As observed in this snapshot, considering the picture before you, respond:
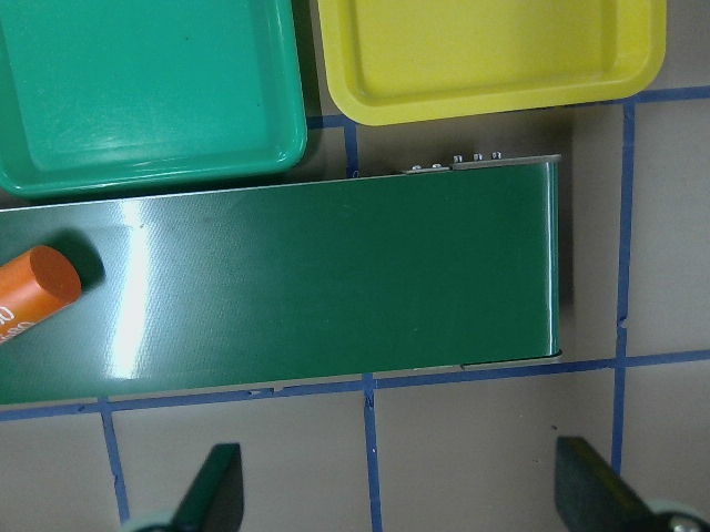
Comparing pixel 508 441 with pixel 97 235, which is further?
pixel 508 441

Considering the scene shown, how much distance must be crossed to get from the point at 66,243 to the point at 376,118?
0.249 meters

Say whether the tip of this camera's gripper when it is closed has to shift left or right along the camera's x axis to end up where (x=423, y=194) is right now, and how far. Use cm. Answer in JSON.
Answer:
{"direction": "right", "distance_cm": 3.6}

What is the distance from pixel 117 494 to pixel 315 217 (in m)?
0.349

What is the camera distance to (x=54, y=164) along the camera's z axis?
0.426 m

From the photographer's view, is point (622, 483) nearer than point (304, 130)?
Yes

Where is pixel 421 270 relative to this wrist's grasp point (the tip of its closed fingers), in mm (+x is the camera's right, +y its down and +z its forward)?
(36, -54, 225)

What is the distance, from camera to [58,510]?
499 mm

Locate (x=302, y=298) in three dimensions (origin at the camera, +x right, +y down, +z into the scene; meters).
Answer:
(-0.041, 0.024, 0.387)

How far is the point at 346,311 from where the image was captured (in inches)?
15.35

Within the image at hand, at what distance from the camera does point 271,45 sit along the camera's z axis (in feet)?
1.348

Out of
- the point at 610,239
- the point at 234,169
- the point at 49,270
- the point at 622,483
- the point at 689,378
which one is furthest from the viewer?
the point at 689,378

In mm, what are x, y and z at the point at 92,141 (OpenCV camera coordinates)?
(-218, -103, 424)

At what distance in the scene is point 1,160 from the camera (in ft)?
1.331

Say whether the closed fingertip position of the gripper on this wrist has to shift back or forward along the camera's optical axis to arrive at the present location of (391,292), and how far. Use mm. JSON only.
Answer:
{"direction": "forward", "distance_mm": 228}

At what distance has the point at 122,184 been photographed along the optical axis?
1.345 feet

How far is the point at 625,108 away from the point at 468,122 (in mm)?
132

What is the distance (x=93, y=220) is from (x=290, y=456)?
27.7cm

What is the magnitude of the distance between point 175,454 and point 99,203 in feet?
0.835

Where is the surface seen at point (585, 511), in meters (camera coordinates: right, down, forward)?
(0.056, 0.060, 0.126)

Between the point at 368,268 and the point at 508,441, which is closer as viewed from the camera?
the point at 368,268

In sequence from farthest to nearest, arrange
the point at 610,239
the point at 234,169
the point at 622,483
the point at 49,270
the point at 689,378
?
the point at 689,378 → the point at 610,239 → the point at 234,169 → the point at 49,270 → the point at 622,483

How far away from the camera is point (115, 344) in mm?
392

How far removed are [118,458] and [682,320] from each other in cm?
54.4

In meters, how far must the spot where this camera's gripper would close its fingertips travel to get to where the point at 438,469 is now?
0.375

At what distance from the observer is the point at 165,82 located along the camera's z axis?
41.6cm

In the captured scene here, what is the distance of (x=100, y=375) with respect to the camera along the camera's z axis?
39.6 cm
